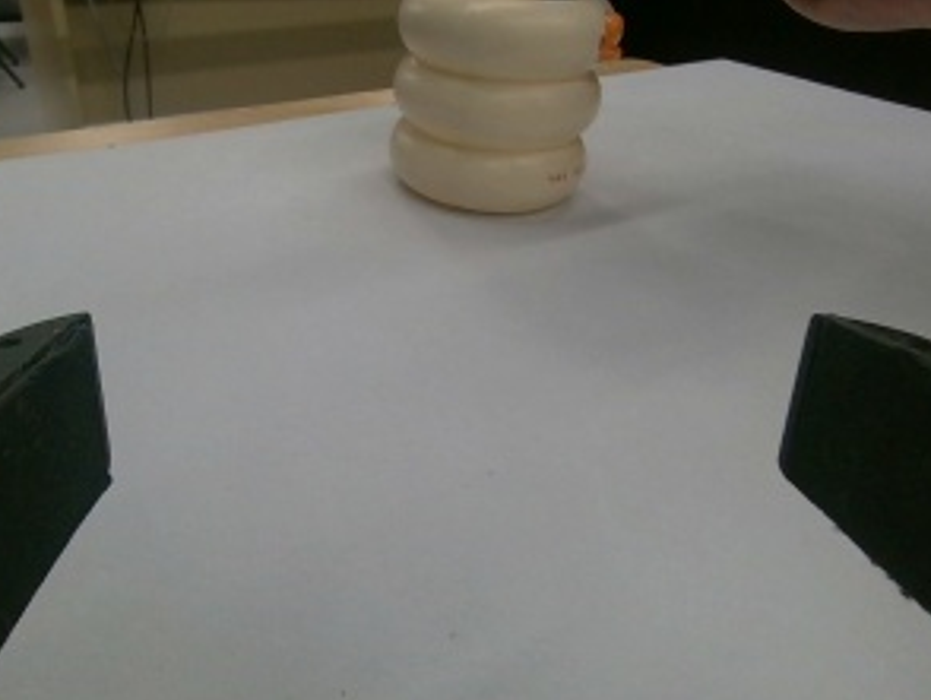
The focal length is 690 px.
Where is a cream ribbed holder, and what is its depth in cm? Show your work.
Location: (495, 80)
Edge pixels: (394, 86), (599, 100)
Apparent span = sqrt((599 - 394)**2 + (100 - 86)**2) = 205 px
Real span ~ 9.8 cm
Depth = focal length * real span / apparent span = 690 * 9.8 / 205 = 33.0 cm
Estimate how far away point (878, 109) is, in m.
0.547
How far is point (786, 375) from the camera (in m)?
0.245
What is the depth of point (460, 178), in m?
0.331
